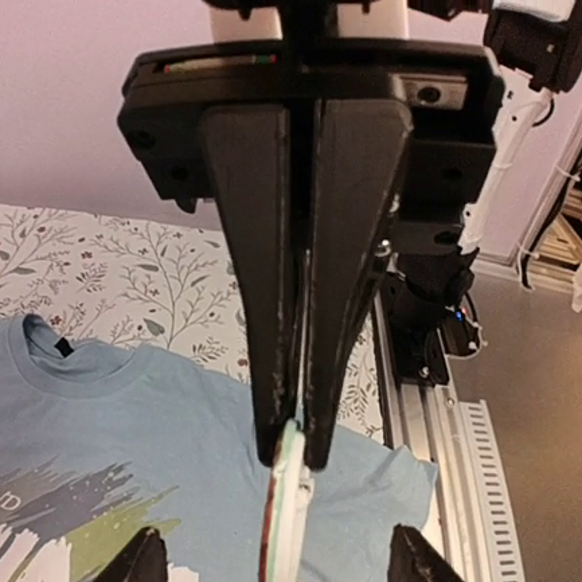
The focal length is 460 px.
- lateral correction for the light blue T-shirt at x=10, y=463: Left.
- the light blue T-shirt forward distance from tips along the gripper's pointing direction: 20.2 cm.
